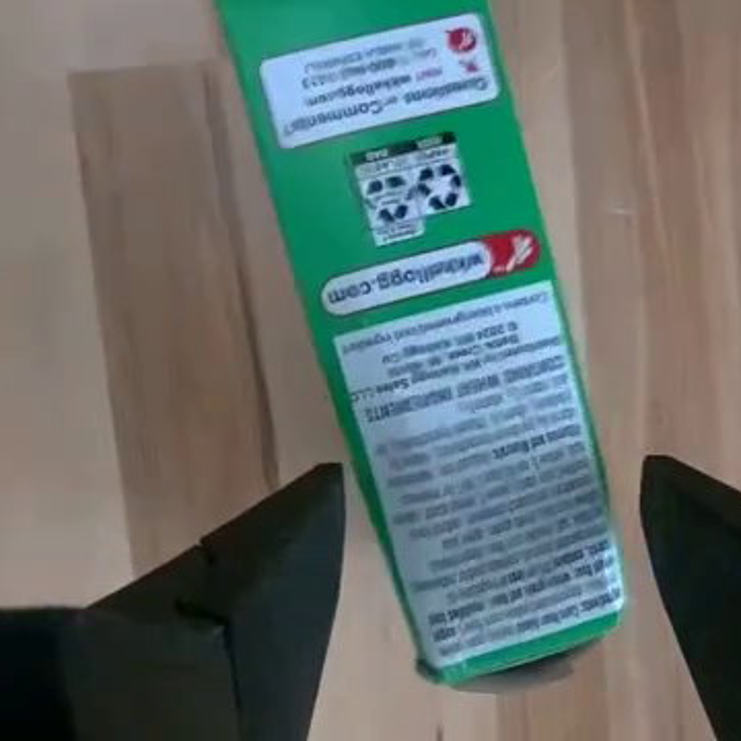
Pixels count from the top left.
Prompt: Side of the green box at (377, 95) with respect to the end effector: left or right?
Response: left

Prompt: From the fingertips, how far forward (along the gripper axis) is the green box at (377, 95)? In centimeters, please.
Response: roughly 1.1cm

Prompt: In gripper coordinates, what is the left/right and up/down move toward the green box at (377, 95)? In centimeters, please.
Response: left: 2.0cm; up: 5.9cm

